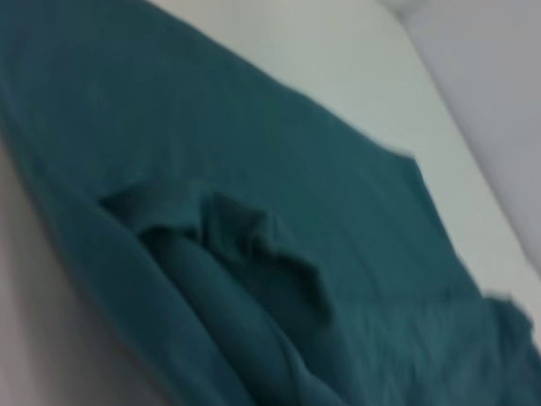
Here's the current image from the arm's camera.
Prompt: Which is farther away in this picture, the point at <401, 230> or the point at <404, 45>? Answer in JSON.
Response: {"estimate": "point at <404, 45>"}

Prompt: Need to know the nearer one: the point at <277, 160> or the point at <473, 37>. Answer in JSON.
Response: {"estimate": "point at <277, 160>"}

Prompt: So is the point at <217, 148> further from the camera than 0.2 m, would you say? Answer in JSON.
Response: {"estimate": true}

Prompt: Quick one: depth of the point at <432, 120>? [m] Answer in JSON.
Response: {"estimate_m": 0.919}

Prompt: Along the viewing direction, how far away is the point at <511, 53>? [m] Answer in JSON.
Response: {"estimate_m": 0.997}

Prompt: What's the as-the-crow-flies distance from the point at <432, 120> to the point at <217, 148>? [m] Answer in JSON.
Response: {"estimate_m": 0.606}

Prompt: Could you tell me how far apart the point at <401, 230> and the point at <473, 37> really are? [m] Answer in JSON.
Response: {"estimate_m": 0.634}

